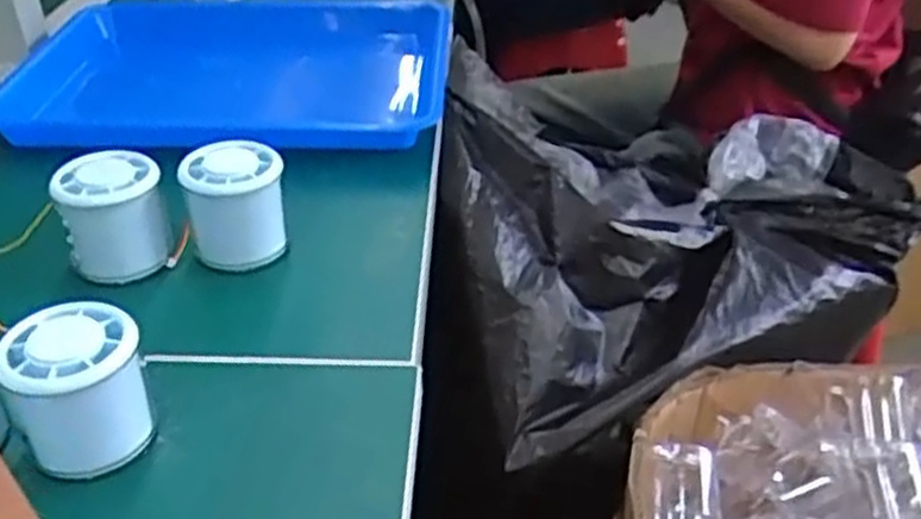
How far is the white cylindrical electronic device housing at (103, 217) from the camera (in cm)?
51.8
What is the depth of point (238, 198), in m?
0.504
